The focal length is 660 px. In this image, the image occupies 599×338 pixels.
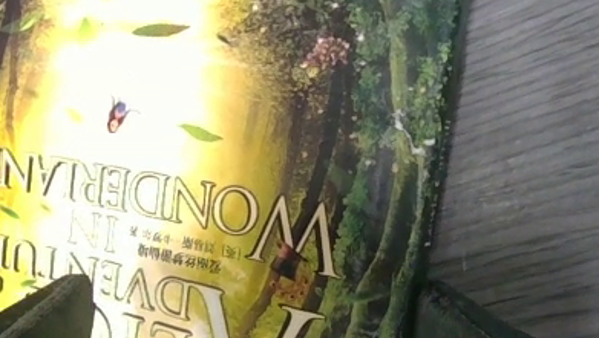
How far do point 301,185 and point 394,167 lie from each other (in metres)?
0.021

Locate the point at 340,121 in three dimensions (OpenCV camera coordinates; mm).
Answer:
(9, -10, 150)

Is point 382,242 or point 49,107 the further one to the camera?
point 49,107

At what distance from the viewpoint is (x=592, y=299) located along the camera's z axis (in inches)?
5.47

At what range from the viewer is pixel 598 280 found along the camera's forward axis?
139mm

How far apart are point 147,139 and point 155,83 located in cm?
1.4

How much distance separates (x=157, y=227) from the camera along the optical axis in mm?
164

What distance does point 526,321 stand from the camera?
144 millimetres

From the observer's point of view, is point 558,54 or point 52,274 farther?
point 52,274

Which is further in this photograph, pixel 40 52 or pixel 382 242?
pixel 40 52

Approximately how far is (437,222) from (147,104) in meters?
0.076

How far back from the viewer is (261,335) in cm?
15.5

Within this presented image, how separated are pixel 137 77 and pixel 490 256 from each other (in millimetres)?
95

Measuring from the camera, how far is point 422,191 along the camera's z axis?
5.77 inches

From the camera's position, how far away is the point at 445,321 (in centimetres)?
12.5

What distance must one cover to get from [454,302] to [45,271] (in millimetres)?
110

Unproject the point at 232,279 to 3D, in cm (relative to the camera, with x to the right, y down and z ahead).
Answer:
(-1.6, 2.7, 15.7)

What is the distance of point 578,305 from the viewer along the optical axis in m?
0.140

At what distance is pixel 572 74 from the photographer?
14.1 cm

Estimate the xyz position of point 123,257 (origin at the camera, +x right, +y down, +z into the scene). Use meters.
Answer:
(-0.045, 0.023, 0.167)

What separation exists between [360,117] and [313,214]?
2.4cm
